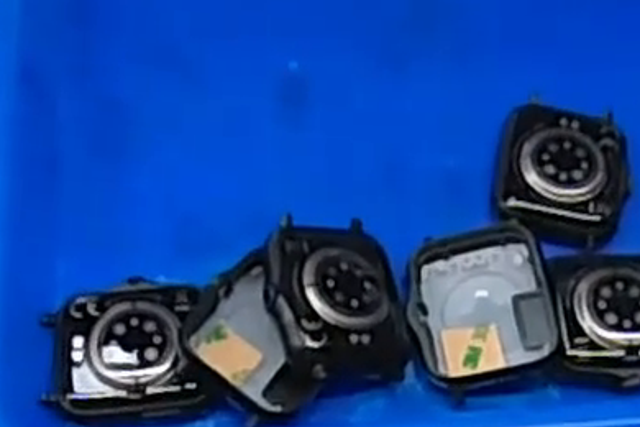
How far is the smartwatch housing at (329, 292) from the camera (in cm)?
30.1
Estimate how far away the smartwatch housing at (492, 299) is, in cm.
30.7
